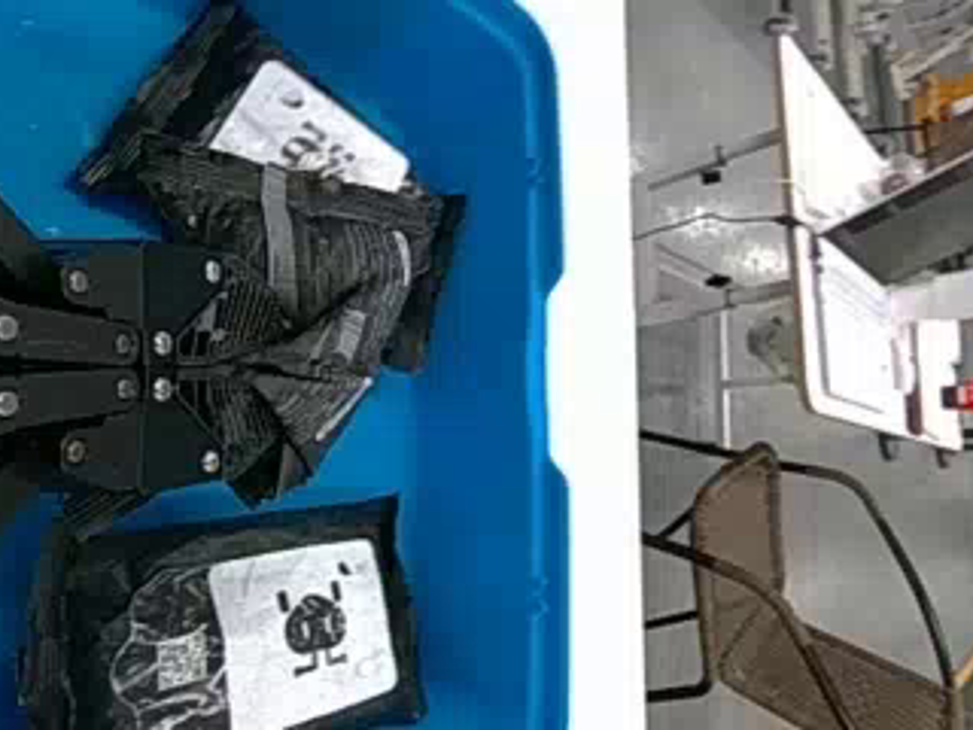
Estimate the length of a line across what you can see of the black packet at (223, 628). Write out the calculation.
Actual size ~ 12.6 cm
Edge pixels: (27, 647), (411, 610)
Size in the image = sqrt((411 - 27)**2 + (647 - 610)**2) = 386 px
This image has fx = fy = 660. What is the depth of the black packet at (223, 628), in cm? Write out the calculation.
Distance from the camera = focal length * actual size / size in the image = 660 * 12.6 / 386 = 21.5 cm
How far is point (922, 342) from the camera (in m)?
1.450
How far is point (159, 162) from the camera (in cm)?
20.8
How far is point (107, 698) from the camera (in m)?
0.181
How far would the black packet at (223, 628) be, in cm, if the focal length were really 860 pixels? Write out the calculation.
Distance from the camera = focal length * actual size / size in the image = 860 * 12.6 / 386 = 28.1 cm
